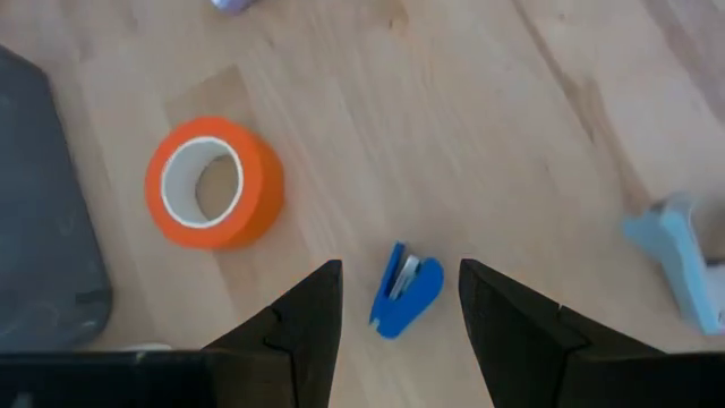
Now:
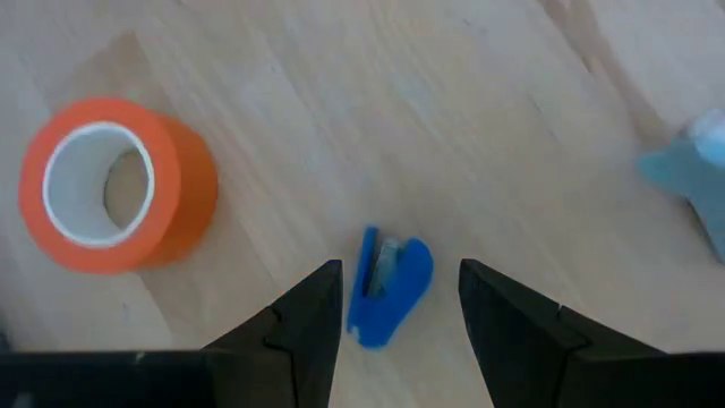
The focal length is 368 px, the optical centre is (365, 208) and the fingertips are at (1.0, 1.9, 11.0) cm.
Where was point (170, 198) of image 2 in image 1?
[252, 199]
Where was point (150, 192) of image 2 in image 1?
[238, 193]
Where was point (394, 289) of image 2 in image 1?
[411, 294]
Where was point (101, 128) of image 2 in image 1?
[207, 141]
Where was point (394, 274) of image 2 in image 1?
[413, 282]
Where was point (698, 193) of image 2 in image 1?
[667, 260]
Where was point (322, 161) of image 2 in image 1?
[368, 183]
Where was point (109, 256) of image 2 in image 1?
[202, 237]
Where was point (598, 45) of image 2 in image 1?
[602, 122]
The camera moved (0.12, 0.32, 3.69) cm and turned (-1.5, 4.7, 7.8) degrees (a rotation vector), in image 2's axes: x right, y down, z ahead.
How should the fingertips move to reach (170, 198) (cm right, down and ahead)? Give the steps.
In image 1: (252, 199)
Lens distortion: small
Corrected for the turn = (252, 199) rotated by (1.5, -4.7, -7.8) degrees = (217, 207)
Shift in x = 217 - 170 = 47 px
Pixels from centre = 217 - 365 = -148 px
Depth = (focal length × move right - pixels from centre × move ahead) / shift = (368 × 0.12 - (-148) × 3.69) / 47 = (44.16 - (-546.12)) / 47 = 590.28 / 47 = 12.6 cm
Right of the camera = (x - centre x) × depth / focal length = (170 - 365) × 12.6 / 368 = -6.7 cm
Down from the camera = (y - centre y) × depth / focal length = (198 - 208) × 12.6 / 368 = -0.3 cm
From the fingertips = (right, down, depth) - fingertips = (-6.7, -0.3, 12.6) - (1.0, 1.9, 11.0) = (-7.7, -2.2, 1.6) cm
Would the fingertips close on that exact spot? no
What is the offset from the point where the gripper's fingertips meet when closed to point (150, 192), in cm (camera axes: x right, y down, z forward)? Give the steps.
In image 1: (238, 193)
Lens distortion: small
Corrected for the turn = (238, 193) rotated by (1.5, -4.7, -7.8) degrees = (202, 203)
Shift in x = 202 - 150 = 52 px
Pixels from centre = 202 - 365 = -163 px
Depth = (focal length × move right - pixels from centre × move ahead) / shift = (368 × 0.12 - (-163) × 3.69) / 52 = (44.16 - (-601.47)) / 52 = 645.63 / 52 = 12.4 cm
Right of the camera = (x - centre x) × depth / focal length = (150 - 365) × 12.4 / 368 = -7.2 cm
Down from the camera = (y - centre y) × depth / focal length = (192 - 208) × 12.4 / 368 = -0.5 cm
From the fingertips = (right, down, depth) - fingertips = (-7.2, -0.5, 12.4) - (1.0, 1.9, 11.0) = (-8.2, -2.4, 1.4) cm
Would the fingertips close on that exact spot? no
